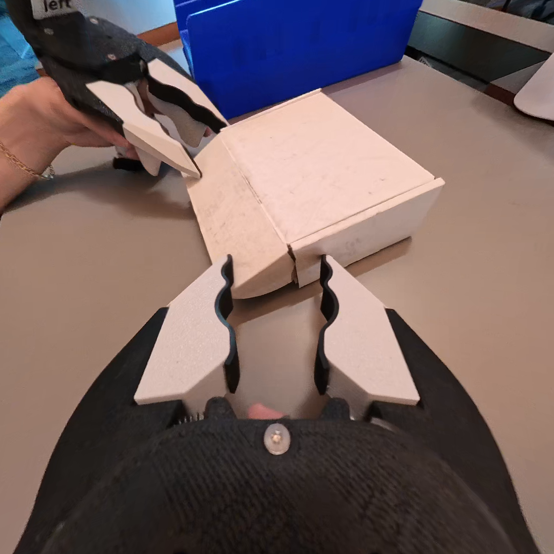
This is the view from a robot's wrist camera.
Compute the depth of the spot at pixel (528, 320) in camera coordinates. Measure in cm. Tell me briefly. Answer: 14.7 centimetres, roughly.
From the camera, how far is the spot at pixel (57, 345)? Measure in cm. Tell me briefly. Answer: Approximately 18.9 centimetres.
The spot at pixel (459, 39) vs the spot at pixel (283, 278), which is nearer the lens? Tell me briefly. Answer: It looks like the spot at pixel (283, 278) is nearer.
